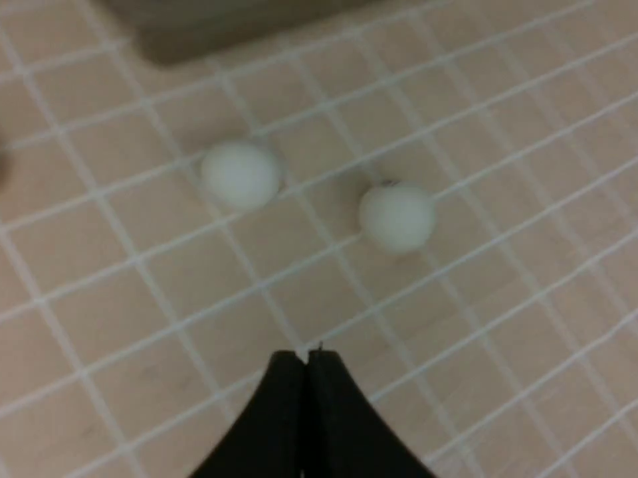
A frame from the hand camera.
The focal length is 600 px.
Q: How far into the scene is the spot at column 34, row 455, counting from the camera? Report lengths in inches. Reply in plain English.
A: 10.0 inches.
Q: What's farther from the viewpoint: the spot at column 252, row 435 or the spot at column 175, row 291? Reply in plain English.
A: The spot at column 175, row 291, I'd say.
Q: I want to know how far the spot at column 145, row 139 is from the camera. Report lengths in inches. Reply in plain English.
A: I'd estimate 12.8 inches.
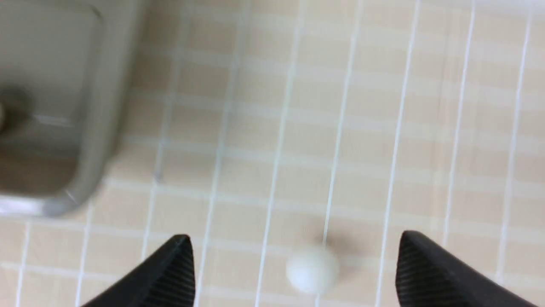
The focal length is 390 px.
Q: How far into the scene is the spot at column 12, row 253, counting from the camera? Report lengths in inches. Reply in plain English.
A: 12.3 inches.
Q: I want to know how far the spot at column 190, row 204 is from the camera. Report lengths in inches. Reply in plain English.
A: I'd estimate 12.3 inches.
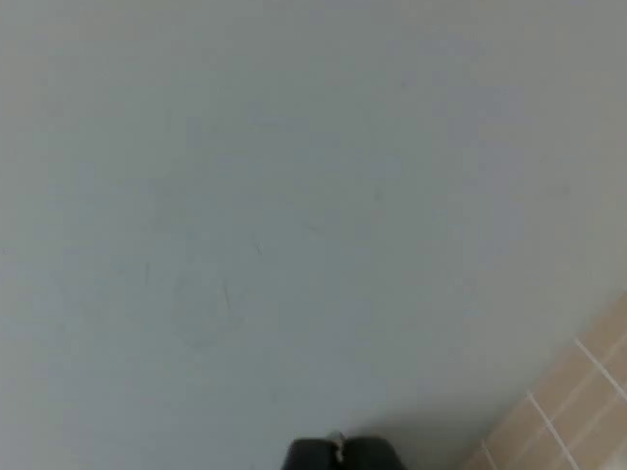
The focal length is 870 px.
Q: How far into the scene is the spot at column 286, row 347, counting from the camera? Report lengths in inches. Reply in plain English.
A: 23.7 inches.
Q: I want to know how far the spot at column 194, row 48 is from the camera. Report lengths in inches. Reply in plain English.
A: I'd estimate 21.3 inches.
